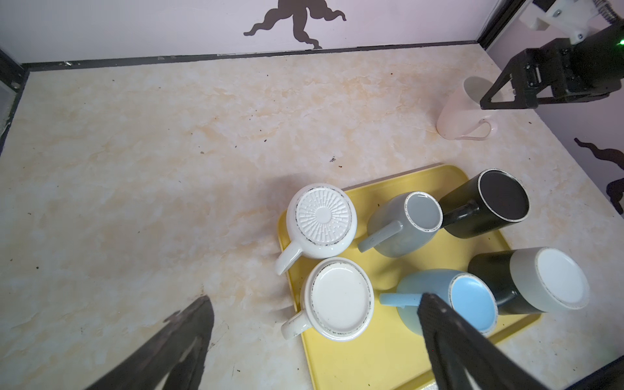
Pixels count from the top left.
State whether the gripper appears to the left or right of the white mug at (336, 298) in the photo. left
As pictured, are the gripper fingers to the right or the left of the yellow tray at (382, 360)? left
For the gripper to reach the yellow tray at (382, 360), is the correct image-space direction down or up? down
